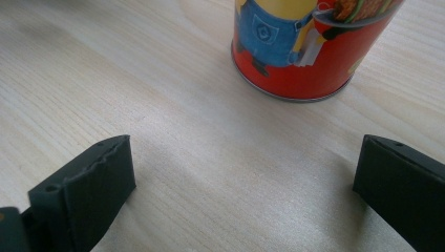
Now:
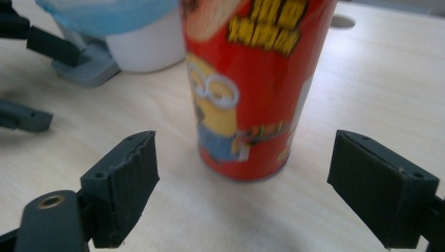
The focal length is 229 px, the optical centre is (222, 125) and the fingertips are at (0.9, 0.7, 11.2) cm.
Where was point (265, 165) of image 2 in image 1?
[331, 76]
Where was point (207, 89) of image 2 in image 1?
out of view
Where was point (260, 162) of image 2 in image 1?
[328, 70]
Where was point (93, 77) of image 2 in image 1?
out of view
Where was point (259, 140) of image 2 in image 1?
[347, 27]
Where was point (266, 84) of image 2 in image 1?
out of view
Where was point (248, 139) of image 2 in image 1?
[329, 24]
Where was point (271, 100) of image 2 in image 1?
out of view
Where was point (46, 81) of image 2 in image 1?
out of view
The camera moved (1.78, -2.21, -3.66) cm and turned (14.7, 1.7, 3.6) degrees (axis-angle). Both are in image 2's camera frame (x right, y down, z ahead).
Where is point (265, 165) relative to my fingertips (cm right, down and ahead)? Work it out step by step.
Same point in image 1: (331, 76)
Lens distortion: small
With the camera's turn undone = (331, 76) rotated by (-14.7, -1.7, -3.6) degrees = (319, 129)
Parallax in x = 319 - 265 = 54 px
Pixels from centre = 319 - 222 = 97 px
Depth = (focal length * move right - pixels from centre * move ahead) / parallax = (229 * 1.78 - 97 * (-3.66)) / 54 = (407.62 - (-355.02)) / 54 = 762.64 / 54 = 14.1 cm
Right of the camera = (x - centre x) * depth / focal length = (265 - 222) * 14.1 / 229 = 2.6 cm
Down from the camera = (y - centre y) * depth / focal length = (165 - 125) * 14.1 / 229 = 2.5 cm
From the fingertips = (right, down, depth) - fingertips = (2.6, 2.5, 14.1) - (0.9, 0.7, 11.2) = (1.7, 1.8, 2.9) cm
Would the fingertips close on that exact spot? no
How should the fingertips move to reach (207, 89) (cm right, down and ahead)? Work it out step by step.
Same point in image 1: out of view, so can't triangulate
Depth by eye: about 10.7 cm
Right of the camera = (x - centre x) * depth / focal length = (207 - 222) * 10.7 / 229 = -0.7 cm
Down from the camera = (y - centre y) * depth / focal length = (89 - 125) * 10.7 / 229 = -1.7 cm
From the fingertips = (right, down, depth) - fingertips = (-0.7, -1.7, 10.7) - (0.9, 0.7, 11.2) = (-1.6, -2.4, -0.5) cm
Would the fingertips close on that exact spot? no
